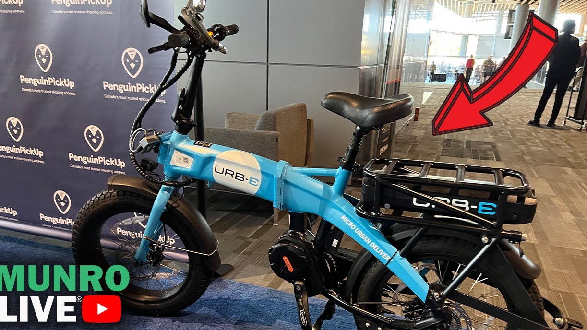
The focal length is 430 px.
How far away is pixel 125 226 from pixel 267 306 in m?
0.82

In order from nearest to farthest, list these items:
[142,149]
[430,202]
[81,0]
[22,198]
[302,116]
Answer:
[430,202] < [142,149] < [81,0] < [22,198] < [302,116]

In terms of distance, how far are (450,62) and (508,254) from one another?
17.3 ft

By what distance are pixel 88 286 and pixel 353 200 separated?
137 centimetres

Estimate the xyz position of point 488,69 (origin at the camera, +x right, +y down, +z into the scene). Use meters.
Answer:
(1.89, -0.93, 4.18)

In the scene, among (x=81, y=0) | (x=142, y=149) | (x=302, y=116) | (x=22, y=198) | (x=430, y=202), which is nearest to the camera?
(x=430, y=202)

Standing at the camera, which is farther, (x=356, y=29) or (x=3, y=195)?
(x=356, y=29)

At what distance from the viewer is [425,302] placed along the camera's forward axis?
1.45m

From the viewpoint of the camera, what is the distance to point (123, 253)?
2.08 m

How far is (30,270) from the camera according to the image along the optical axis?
2.24m

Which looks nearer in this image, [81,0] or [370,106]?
[370,106]

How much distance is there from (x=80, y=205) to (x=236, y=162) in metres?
1.16

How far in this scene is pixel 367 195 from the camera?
142cm

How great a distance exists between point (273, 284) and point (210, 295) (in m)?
0.32

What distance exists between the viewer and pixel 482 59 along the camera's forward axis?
176 inches

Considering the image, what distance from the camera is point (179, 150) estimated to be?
5.50 feet

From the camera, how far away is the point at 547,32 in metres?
3.33

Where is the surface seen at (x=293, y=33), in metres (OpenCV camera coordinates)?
(0.00, -1.16, 3.79)

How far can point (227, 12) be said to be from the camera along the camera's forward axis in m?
3.94

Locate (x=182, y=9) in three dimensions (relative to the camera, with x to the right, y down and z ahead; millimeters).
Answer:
(-401, -561, 1550)

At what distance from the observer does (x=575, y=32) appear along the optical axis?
18.1 feet

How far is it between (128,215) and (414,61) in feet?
17.6

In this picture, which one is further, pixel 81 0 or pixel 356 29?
pixel 356 29
